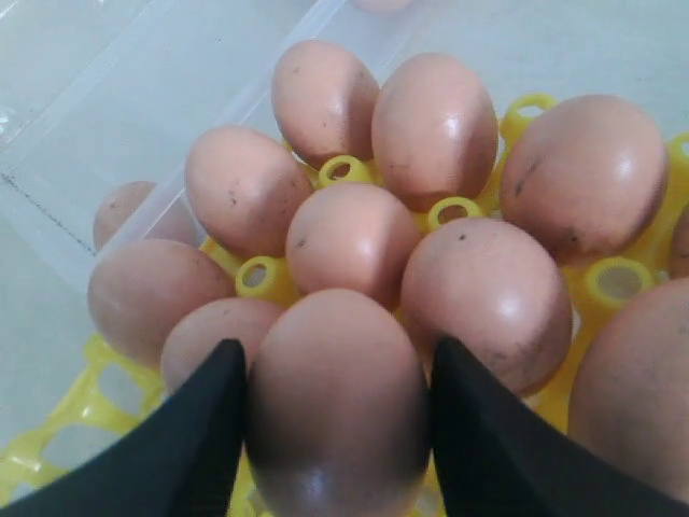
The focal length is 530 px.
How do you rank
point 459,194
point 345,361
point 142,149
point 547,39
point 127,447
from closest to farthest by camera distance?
point 127,447, point 345,361, point 459,194, point 547,39, point 142,149

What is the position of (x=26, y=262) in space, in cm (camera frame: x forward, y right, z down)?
(30.8, -18.2, 1.5)

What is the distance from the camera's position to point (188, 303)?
0.544ft

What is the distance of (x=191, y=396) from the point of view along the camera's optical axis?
0.091 m

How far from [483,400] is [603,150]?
0.249ft

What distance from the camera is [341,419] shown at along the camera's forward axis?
0.095 metres

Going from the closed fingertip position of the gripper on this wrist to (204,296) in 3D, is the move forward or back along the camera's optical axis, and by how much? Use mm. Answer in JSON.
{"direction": "forward", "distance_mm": 49}

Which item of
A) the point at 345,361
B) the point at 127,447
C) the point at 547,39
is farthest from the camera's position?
the point at 547,39

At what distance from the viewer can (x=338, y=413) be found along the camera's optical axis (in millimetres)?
95

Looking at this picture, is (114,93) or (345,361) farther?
(114,93)

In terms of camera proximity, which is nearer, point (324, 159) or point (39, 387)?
point (324, 159)

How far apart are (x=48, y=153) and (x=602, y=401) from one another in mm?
367

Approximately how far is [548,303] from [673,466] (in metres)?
0.038

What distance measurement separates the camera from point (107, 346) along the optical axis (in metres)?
0.193

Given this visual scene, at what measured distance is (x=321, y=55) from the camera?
19.5 centimetres

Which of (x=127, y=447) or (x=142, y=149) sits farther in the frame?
(x=142, y=149)

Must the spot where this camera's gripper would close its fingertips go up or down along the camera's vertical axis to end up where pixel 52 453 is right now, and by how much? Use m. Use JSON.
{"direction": "down", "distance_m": 0.059}

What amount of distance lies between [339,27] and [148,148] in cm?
15.0

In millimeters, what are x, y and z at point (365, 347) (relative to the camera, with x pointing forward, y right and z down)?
(101, 4, 21)

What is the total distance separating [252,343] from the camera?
0.138 meters

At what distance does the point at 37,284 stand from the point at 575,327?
27.6 centimetres

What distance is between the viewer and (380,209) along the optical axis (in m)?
0.150

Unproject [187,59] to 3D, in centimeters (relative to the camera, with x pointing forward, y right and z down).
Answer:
(35.7, -10.4, -11.8)

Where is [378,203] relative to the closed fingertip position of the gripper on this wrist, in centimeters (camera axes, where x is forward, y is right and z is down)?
(3.1, 1.1, -4.1)

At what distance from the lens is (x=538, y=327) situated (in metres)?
0.119

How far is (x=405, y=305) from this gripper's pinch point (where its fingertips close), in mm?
25
